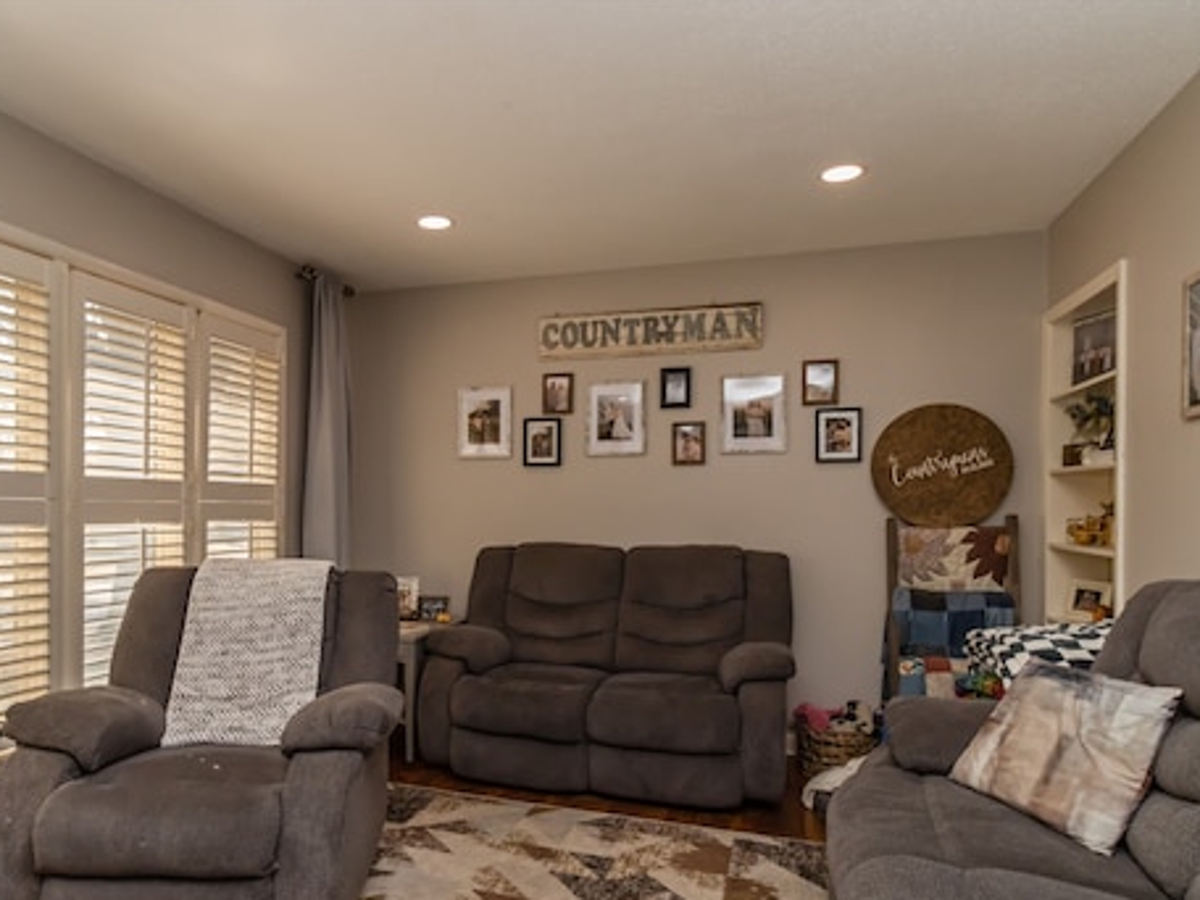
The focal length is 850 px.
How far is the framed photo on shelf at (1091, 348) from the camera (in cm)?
344.1
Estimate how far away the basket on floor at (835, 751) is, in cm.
373.0
